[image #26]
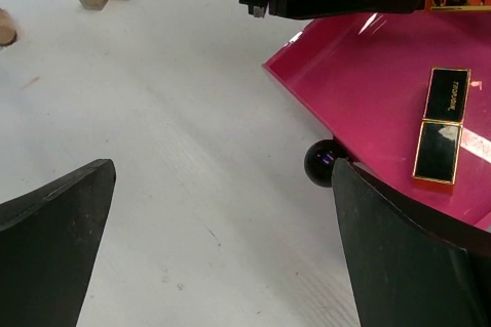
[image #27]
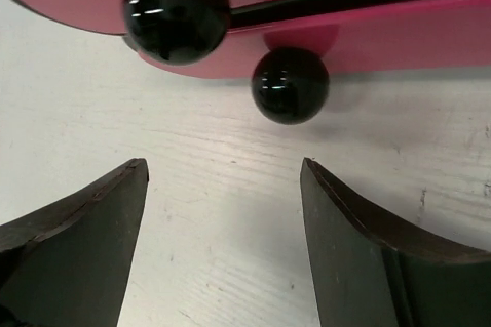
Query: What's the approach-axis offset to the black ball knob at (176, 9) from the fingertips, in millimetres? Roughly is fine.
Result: 8 mm
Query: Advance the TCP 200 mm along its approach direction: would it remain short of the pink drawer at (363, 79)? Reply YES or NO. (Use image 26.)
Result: NO
